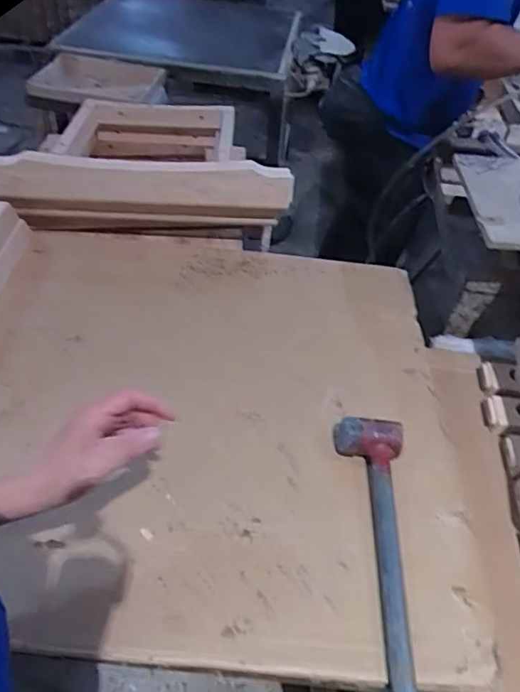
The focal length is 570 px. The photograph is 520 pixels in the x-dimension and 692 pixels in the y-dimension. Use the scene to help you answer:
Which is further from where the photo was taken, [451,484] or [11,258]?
[11,258]

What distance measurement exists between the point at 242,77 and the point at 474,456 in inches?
58.80

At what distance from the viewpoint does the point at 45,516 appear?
595 mm

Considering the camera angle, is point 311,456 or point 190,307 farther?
point 190,307

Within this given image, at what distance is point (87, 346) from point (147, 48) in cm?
190.8

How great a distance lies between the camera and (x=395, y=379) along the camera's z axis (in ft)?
2.49

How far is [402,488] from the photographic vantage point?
64.6cm

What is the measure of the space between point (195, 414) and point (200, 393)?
0.03 metres

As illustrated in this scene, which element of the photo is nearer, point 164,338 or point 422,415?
point 422,415

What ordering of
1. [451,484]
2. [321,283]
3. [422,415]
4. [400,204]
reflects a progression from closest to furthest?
[451,484]
[422,415]
[321,283]
[400,204]

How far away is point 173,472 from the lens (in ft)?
2.12

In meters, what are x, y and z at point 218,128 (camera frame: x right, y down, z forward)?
(-0.080, -0.425, 1.101)

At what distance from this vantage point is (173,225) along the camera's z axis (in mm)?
998

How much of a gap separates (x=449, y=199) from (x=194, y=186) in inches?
20.83

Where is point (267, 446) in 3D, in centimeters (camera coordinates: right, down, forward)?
(0.9, 12.1, 68.0)

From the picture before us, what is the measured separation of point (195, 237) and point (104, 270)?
0.19 metres

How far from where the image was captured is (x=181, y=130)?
110.5 centimetres

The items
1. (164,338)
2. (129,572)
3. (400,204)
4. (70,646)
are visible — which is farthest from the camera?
(400,204)

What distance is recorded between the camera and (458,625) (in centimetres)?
54.1

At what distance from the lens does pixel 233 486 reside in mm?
637

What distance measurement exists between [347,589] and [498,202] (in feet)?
2.11

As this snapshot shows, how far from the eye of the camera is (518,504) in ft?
2.44

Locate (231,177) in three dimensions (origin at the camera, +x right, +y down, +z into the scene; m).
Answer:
(-0.044, -0.262, 0.877)
